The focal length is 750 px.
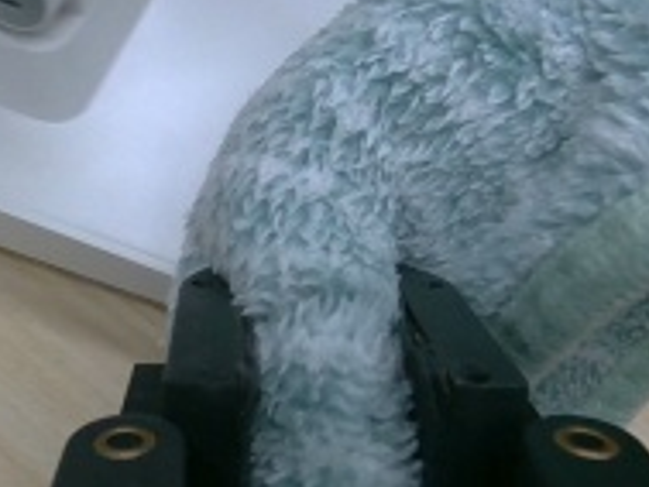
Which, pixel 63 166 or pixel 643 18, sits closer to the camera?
pixel 643 18

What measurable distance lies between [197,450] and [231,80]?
0.093m

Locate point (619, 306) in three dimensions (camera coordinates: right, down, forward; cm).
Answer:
(3.4, 0.8, 9.1)

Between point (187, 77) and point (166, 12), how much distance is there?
0.058 feet

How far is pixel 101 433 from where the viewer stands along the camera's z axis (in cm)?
6.6

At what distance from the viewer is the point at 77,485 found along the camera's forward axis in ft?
0.193

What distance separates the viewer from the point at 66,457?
6.2cm

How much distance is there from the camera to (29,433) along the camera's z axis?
116 millimetres

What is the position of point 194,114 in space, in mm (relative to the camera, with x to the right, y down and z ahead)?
(-25, -24, 140)

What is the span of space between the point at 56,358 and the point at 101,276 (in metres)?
0.016

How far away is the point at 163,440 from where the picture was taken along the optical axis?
66 mm

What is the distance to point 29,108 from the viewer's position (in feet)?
0.435

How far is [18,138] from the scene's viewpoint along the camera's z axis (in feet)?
0.424

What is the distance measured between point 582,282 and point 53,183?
0.086 m

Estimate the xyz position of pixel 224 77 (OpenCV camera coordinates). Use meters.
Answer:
(-0.020, -0.033, 0.146)

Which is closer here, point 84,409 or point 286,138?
point 286,138

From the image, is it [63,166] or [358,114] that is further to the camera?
[63,166]

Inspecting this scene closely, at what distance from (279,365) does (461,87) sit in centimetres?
3.9

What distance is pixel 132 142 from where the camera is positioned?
0.440 feet

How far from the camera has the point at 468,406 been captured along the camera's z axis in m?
0.071
